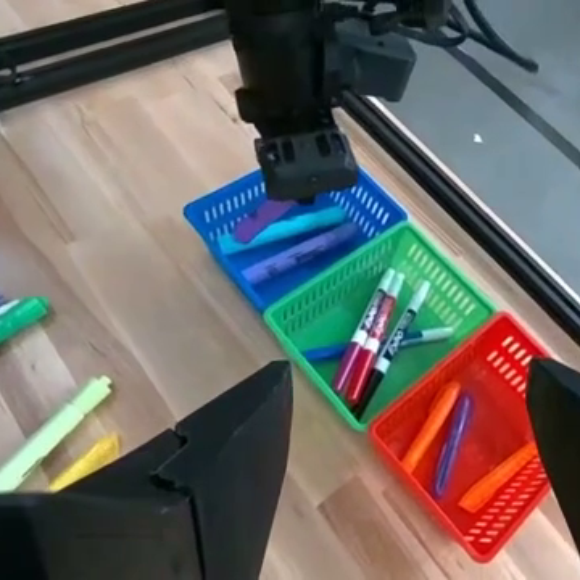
Query: If you read the photo like a line of Hebrew text, does the red basket @ (488, 363) come before or after the middle?
Result: Before.
Query: Measuring x from the photo's centre, increasing to the right, is the smooth cylindrical purple marker @ (463, 410)'s horizontal error positive or negative?
Result: Positive.
Query: Where should a highlight box go to cover the red basket @ (488, 363), right or left?
Result: Right.
